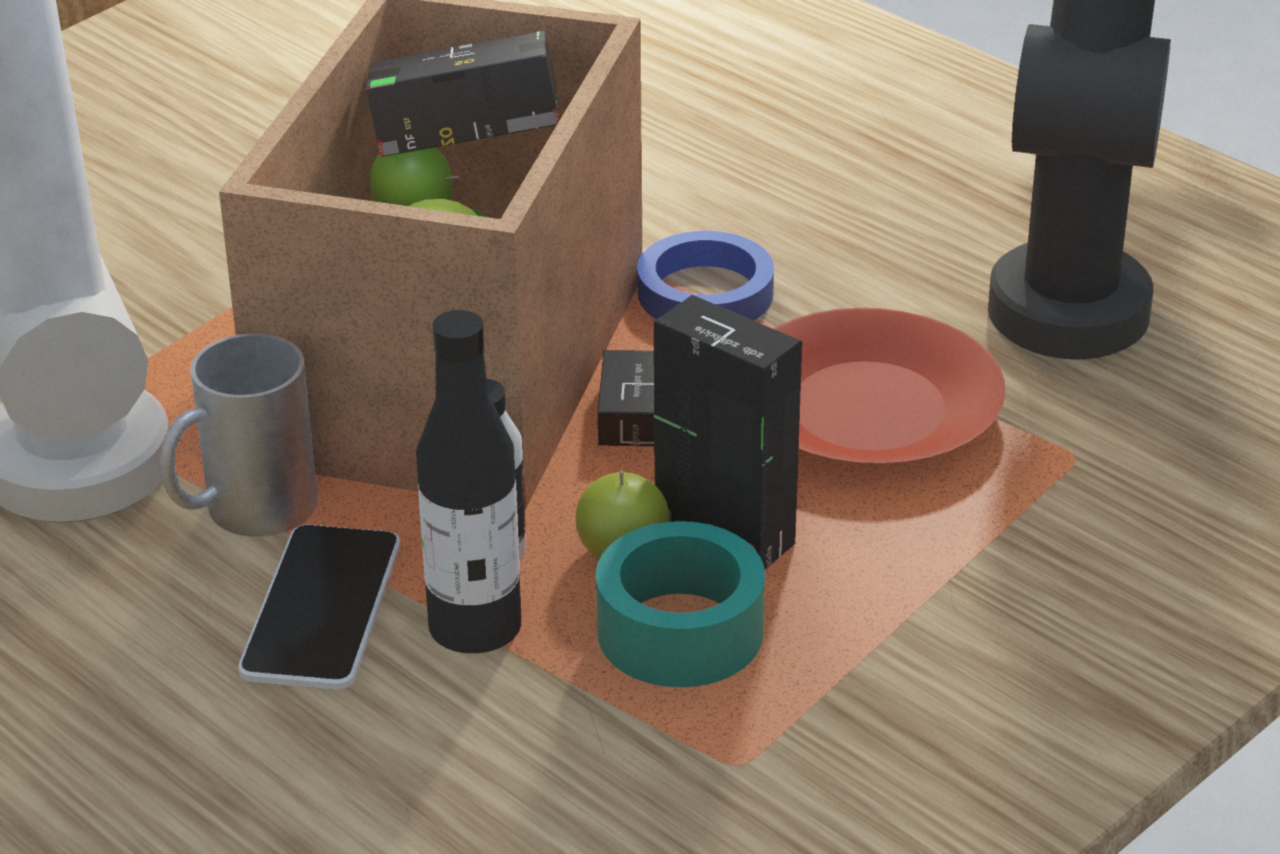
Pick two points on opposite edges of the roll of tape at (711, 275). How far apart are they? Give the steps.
Physical size ≈ 10.1 cm
Edges: (638, 275), (773, 275)
Size in pixels = 773 − 638 = 135 px
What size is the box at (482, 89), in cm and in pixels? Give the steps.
Physical size ≈ 13.0 cm
Edges: (370, 110), (554, 77)
Size in pixels = √((554 − 370)² + (110 − 77)²) = 187 px
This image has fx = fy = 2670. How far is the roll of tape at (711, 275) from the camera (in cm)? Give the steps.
Distance = focal length × physical size ÷ size in pixels = 2670 × 10.1 ÷ 135 = 199.8 cm
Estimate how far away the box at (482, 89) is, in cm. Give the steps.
Distance = focal length × physical size ÷ size in pixels = 2670 × 13.0 ÷ 187 = 185.6 cm
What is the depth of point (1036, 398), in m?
1.912
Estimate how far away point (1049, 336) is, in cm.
193.9
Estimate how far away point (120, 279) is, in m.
2.047
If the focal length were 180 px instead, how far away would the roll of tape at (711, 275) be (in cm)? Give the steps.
Distance = focal length × physical size ÷ size in pixels = 180 × 10.1 ÷ 135 = 13.5 cm
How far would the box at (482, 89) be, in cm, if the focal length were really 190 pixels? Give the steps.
Distance = focal length × physical size ÷ size in pixels = 190 × 13.0 ÷ 187 = 13.2 cm
